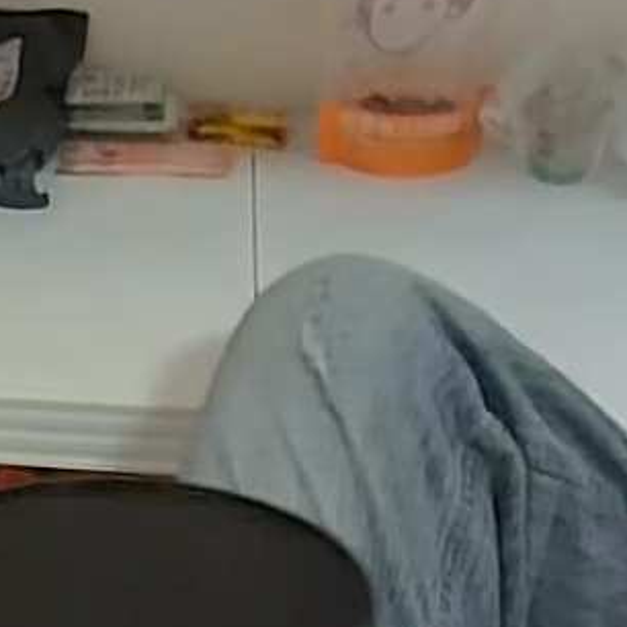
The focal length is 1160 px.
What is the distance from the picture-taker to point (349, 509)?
1.587ft

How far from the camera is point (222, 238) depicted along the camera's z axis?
0.789 meters

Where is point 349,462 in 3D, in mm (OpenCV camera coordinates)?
(14, 62, 490)

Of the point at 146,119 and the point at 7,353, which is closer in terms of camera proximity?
the point at 7,353

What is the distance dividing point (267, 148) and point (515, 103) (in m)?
0.190

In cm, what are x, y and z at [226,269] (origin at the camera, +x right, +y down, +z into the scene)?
(-5.9, -3.0, 77.7)

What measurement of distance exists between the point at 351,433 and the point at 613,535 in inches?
5.79

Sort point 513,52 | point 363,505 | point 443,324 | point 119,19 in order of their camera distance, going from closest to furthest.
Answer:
point 363,505 → point 443,324 → point 513,52 → point 119,19

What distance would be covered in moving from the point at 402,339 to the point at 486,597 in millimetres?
119

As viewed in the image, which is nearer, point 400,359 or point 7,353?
point 400,359

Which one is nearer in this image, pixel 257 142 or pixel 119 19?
pixel 257 142

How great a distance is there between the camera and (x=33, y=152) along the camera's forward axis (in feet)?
2.623

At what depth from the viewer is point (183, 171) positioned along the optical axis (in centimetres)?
85.7

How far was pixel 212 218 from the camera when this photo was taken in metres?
0.804

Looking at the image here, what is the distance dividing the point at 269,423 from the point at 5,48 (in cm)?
55.1

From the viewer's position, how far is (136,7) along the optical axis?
1.251m

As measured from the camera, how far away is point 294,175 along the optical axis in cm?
88.3

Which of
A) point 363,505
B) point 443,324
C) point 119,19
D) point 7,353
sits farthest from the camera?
point 119,19

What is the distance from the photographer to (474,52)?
894mm

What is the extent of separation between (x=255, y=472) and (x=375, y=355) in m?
0.076

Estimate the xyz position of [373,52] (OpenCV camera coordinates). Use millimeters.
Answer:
(43, -192, 867)

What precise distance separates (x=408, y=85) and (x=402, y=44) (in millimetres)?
31

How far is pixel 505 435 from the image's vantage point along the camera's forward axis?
53.0 centimetres
